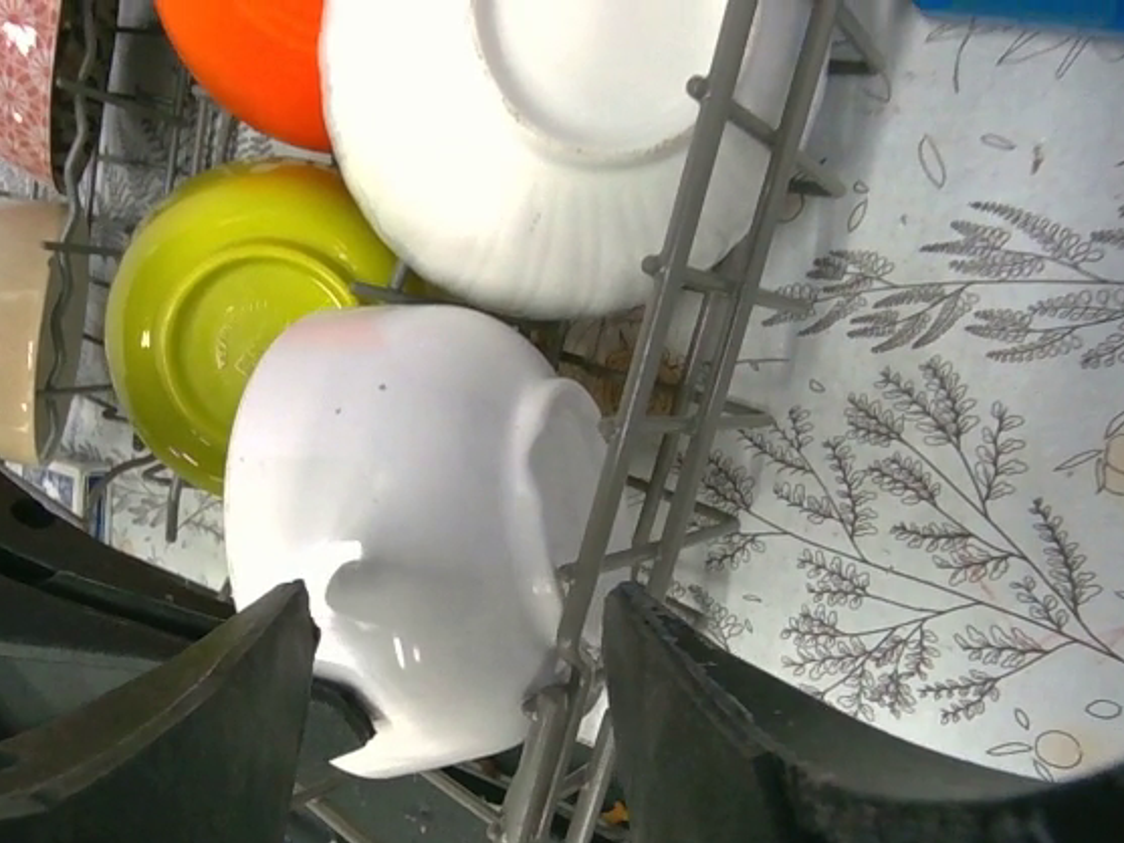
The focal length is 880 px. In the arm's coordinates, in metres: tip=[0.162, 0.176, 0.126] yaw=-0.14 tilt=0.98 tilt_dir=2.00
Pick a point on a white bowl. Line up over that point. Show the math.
White bowl: at (418, 448)
Going straight down, the gripper lands at: (500, 589)
Gap right in the image ≈ -0.011 m
Gap up in the image ≈ 0.026 m
Image right, in the arm's axes = (cos(yaw), sin(yaw)) = (cos(-0.14), sin(-0.14)) = (0.990, -0.140)
Image up, in the arm's axes = (-sin(yaw), cos(yaw)) = (0.140, 0.990)
Move = gap right × image right + gap up × image up = -0.011 × (0.990, -0.140) + 0.026 × (0.140, 0.990) = (-0.007, 0.027) m
New position = tip + move = (0.162, 0.176) + (-0.007, 0.027) = (0.155, 0.203) m
Length of the move = √((-0.007)² + 0.027²) = 0.028 m
Lined up before the move (within 0.02 m)? 0.028 ≥ 0.02, so no
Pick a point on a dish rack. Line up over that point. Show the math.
Dish rack: at (668, 422)
Going straight down, the gripper lands at: (500, 589)
Gap right in the image ≈ 0.019 m
Gap up in the image ≈ 0.030 m
Image right, in the arm's axes = (cos(yaw), sin(yaw)) = (cos(-0.14), sin(-0.14)) = (0.990, -0.140)
Image up, in the arm's axes = (-sin(yaw), cos(yaw)) = (0.140, 0.990)
Move = gap right × image right + gap up × image up = 0.019 × (0.990, -0.140) + 0.030 × (0.140, 0.990) = (0.023, 0.027) m
New position = tip + move = (0.162, 0.176) + (0.023, 0.027) = (0.185, 0.203) m
Length of the move = √(0.023² + 0.027²) = 0.035 m
Lined up before the move (within 0.02 m)? 0.035 ≥ 0.02, so no
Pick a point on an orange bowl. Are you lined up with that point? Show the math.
Orange bowl: at (247, 41)
Going straight down, the gripper lands at: (500, 589)
Gap right in the image ≈ -0.100 m
Gap up in the image ≈ 0.129 m
Image right, in the arm's axes = (cos(yaw), sin(yaw)) = (cos(-0.14), sin(-0.14)) = (0.990, -0.140)
Image up, in the arm's axes = (-sin(yaw), cos(yaw)) = (0.140, 0.990)
Move = gap right × image right + gap up × image up = -0.100 × (0.990, -0.140) + 0.129 × (0.140, 0.990) = (-0.081, 0.142) m
New position = tip + move = (0.162, 0.176) + (-0.081, 0.142) = (0.081, 0.318) m
Length of the move = √((-0.081)² + 0.142²) = 0.163 m
Lined up (within 0.02 m)? 0.163 ≥ 0.02, so no
